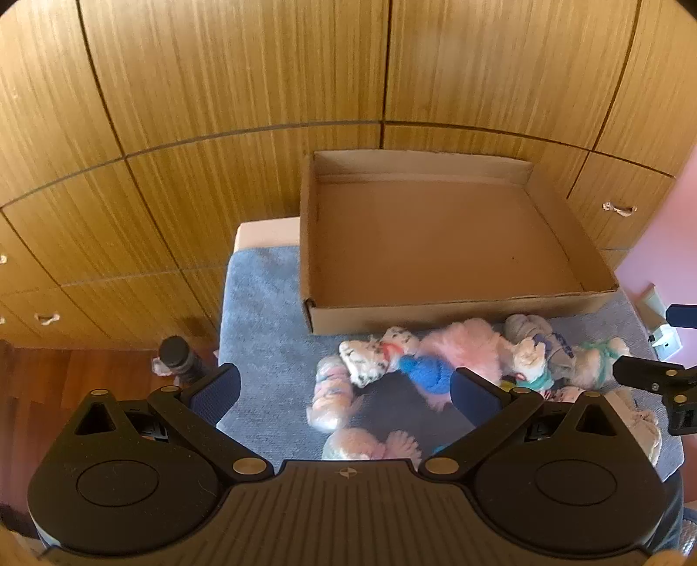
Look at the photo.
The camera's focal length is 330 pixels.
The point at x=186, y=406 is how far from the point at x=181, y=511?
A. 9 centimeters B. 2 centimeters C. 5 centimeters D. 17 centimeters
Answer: C
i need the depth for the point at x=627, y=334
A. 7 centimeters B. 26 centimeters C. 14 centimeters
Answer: B
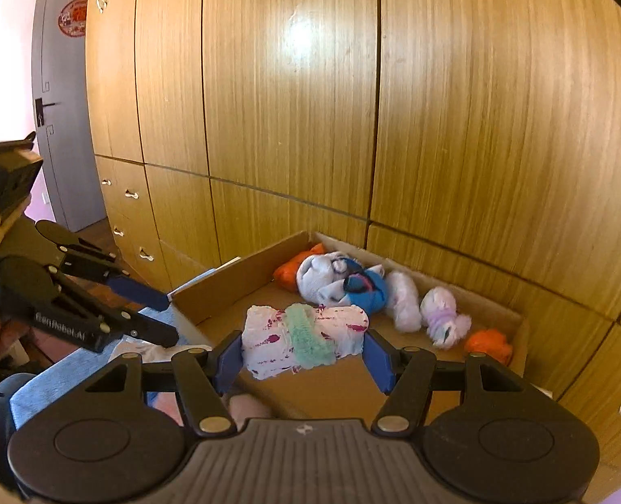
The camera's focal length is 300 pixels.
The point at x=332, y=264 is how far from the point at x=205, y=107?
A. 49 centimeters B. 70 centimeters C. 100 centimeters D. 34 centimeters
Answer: D
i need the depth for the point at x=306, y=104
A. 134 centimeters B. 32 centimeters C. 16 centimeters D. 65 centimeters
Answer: B
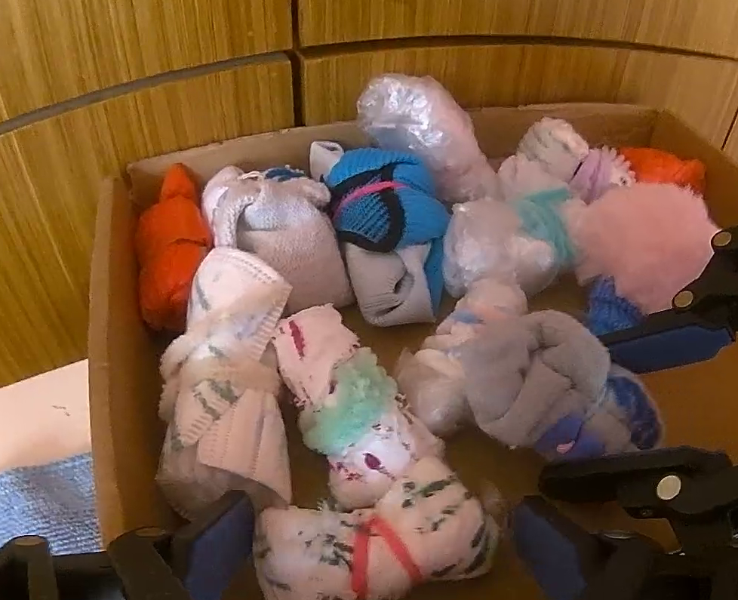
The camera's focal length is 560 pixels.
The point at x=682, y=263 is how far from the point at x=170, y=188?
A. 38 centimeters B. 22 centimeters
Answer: B
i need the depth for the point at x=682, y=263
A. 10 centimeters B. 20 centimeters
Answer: B
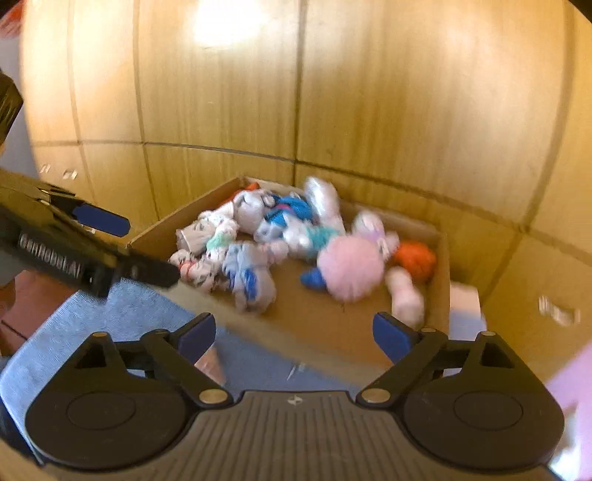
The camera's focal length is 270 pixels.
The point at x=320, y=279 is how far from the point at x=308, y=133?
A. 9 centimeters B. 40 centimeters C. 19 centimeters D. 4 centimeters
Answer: C
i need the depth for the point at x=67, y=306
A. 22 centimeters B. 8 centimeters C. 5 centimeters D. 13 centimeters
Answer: A
